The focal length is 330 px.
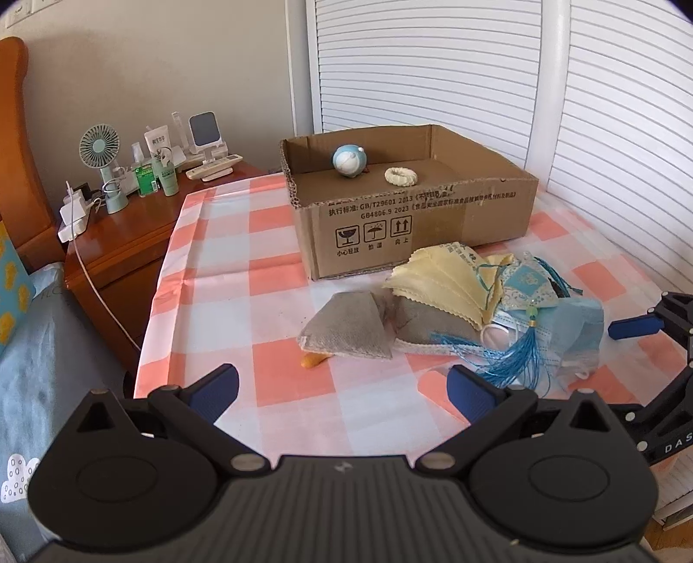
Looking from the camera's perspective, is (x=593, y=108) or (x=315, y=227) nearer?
(x=315, y=227)

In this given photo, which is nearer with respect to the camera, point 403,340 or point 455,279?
point 403,340

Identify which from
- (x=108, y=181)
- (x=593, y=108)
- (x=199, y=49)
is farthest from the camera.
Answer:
(x=199, y=49)

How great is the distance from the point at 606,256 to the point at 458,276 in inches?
9.26

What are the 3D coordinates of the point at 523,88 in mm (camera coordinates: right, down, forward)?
(323, -359, 429)

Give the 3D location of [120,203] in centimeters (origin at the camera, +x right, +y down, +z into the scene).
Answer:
(-50.1, -19.3, 58.1)

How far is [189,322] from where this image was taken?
0.836 ft

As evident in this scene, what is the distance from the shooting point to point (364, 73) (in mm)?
714

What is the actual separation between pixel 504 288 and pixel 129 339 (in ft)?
2.12

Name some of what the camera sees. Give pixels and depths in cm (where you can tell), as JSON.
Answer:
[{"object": "blue face mask", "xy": [581, 328], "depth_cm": 18.2}, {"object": "blue plush ball", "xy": [349, 160], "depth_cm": 40.5}, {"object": "cardboard box", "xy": [415, 225], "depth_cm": 27.5}, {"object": "wooden nightstand", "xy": [129, 234], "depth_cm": 49.8}, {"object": "small fan", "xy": [102, 160], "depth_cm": 51.8}, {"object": "white ring", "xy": [401, 176]}]

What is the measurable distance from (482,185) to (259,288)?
0.734 feet

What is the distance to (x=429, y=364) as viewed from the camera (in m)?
0.22

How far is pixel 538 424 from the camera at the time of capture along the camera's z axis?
0.07 metres

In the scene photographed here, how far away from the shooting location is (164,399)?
0.255 feet

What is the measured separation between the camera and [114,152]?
0.53 meters

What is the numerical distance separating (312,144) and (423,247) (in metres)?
0.25

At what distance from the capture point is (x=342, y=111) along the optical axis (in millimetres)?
860

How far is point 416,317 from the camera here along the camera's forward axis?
0.765 ft
